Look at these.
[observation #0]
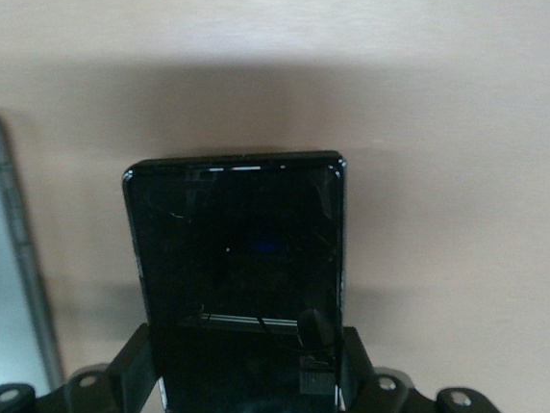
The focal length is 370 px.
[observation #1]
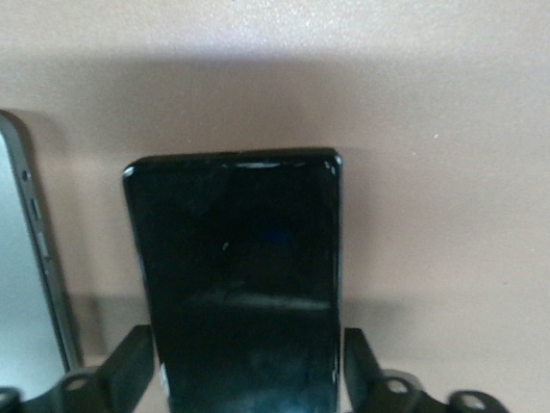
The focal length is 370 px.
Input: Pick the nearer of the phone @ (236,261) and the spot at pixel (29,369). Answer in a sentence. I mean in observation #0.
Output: Comparing the phone @ (236,261) with the spot at pixel (29,369), the nearer to the camera is the phone @ (236,261).
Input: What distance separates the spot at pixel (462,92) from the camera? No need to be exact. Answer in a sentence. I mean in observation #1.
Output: From the lens, the spot at pixel (462,92) is about 5 inches away.
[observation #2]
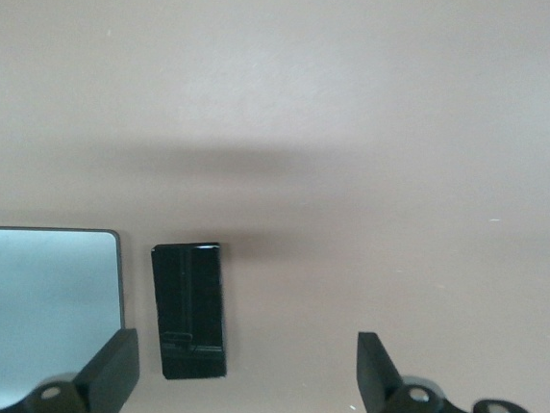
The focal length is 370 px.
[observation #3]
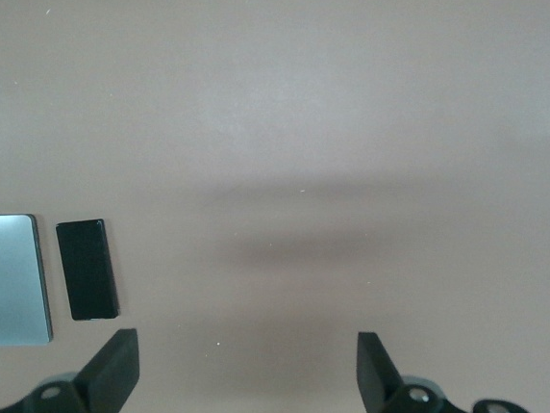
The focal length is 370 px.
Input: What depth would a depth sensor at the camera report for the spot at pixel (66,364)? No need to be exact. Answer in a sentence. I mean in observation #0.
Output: The spot at pixel (66,364) appears at a camera distance of 7 inches.
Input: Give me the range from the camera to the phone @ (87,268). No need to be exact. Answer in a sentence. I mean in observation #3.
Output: Relative to the camera, the phone @ (87,268) sits at a depth of 23 inches.
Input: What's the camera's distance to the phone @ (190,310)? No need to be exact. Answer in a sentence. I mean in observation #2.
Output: The picture puts the phone @ (190,310) at a depth of 16 inches.
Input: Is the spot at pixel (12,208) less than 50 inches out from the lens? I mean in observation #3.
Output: Yes
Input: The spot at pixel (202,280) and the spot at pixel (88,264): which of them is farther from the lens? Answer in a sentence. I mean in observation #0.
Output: Between the spot at pixel (202,280) and the spot at pixel (88,264), the greater distance from the camera belongs to the spot at pixel (88,264).
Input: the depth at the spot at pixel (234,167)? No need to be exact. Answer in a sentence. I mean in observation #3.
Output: The z-distance from the camera to the spot at pixel (234,167) is 21 inches.
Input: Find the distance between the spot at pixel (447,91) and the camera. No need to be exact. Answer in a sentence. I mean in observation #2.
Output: Along the camera's viewing axis, the spot at pixel (447,91) is 15 inches out.
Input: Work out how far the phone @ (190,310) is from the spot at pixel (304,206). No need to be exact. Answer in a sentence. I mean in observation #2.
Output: In the real scene, the phone @ (190,310) and the spot at pixel (304,206) are separated by 7 inches, point to point.
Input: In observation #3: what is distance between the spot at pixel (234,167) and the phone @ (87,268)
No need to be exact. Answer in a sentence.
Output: The actual distance between the spot at pixel (234,167) and the phone @ (87,268) is close to 11 inches.
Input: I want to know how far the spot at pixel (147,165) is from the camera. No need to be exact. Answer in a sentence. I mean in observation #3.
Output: The distance from the camera to the spot at pixel (147,165) is 22 inches.
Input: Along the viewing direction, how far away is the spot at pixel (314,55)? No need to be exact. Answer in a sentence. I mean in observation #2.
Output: The spot at pixel (314,55) sits 14 inches from the camera.
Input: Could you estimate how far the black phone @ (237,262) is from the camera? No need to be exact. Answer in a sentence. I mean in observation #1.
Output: From where the picture was taken, the black phone @ (237,262) is about 5 inches away.
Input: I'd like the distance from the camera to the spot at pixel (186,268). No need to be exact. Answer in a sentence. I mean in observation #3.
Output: The depth at the spot at pixel (186,268) is 23 inches.
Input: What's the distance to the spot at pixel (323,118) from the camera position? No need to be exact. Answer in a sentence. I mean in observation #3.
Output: Seen from the camera, the spot at pixel (323,118) lies at a depth of 21 inches.
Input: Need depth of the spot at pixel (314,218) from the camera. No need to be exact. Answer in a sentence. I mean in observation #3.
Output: From the lens, the spot at pixel (314,218) is about 22 inches away.
